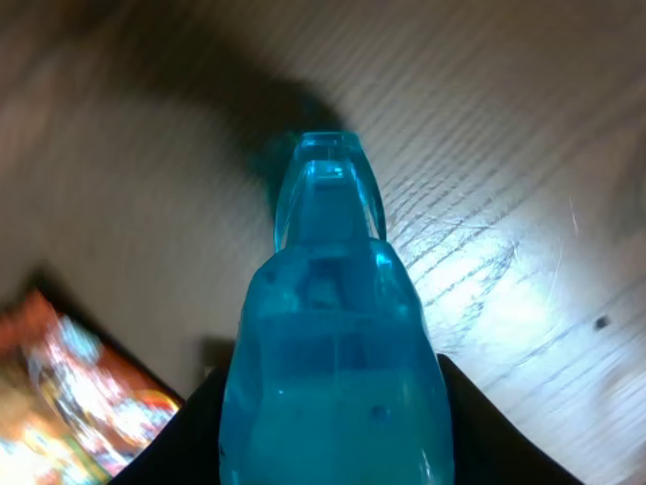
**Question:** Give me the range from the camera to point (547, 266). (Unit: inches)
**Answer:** 8.1in

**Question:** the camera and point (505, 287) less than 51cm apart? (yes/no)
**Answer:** yes

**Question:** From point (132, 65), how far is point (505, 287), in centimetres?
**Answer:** 18.8cm

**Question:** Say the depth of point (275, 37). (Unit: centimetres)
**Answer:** 16.3cm

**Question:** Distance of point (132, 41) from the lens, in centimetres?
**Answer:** 16.0cm

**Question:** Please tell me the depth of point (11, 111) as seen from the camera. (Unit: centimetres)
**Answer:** 16.6cm

